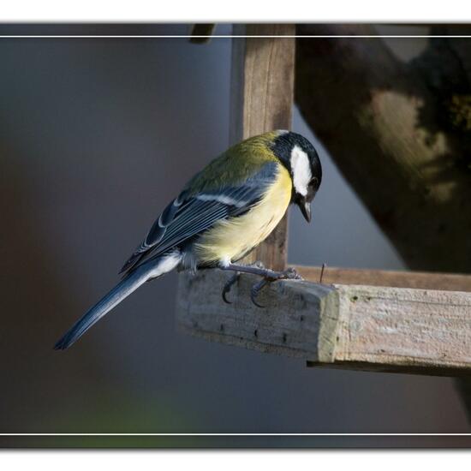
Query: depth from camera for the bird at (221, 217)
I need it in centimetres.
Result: 52.0
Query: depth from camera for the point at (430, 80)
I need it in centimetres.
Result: 57.6
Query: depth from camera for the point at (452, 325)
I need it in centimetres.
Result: 42.2
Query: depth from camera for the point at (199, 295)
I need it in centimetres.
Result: 50.0
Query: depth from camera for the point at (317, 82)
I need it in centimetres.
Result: 57.7
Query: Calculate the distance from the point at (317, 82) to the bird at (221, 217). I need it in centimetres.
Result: 9.4
